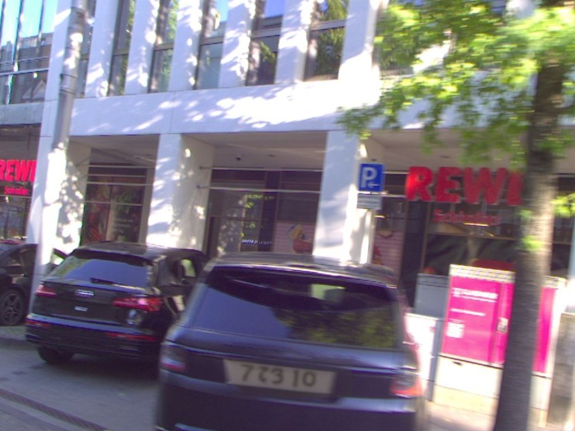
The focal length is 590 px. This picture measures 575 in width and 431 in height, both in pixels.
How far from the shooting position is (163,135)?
1220 cm

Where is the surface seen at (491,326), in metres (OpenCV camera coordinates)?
(2.64, 1.38, 7.43)

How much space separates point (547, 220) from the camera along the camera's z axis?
4689mm

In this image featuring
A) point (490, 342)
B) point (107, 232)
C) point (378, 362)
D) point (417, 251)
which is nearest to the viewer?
point (378, 362)

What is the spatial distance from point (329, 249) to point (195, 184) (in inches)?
155

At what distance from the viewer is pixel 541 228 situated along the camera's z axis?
4687mm

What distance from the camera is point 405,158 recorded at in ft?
38.6

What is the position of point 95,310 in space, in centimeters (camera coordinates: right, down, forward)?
(-225, 109, 693)

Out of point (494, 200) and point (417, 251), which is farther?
point (417, 251)

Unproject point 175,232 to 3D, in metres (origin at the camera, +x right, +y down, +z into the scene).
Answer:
(-2.25, 0.35, 11.92)

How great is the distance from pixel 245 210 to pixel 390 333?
16569 mm

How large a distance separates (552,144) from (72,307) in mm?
5433

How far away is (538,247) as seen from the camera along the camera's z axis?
4631 mm

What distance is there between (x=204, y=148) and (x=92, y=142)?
130 inches

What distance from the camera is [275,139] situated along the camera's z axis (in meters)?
11.2

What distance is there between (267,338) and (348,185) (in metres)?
6.31

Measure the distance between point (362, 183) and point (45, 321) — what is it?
15.7ft

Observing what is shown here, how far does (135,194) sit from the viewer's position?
17938 mm

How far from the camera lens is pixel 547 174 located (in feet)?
15.6

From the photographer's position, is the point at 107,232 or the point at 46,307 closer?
the point at 46,307

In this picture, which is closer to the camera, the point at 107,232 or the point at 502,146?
the point at 502,146

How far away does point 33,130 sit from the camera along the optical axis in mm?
15263

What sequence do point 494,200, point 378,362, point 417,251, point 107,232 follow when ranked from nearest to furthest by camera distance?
point 378,362
point 494,200
point 417,251
point 107,232
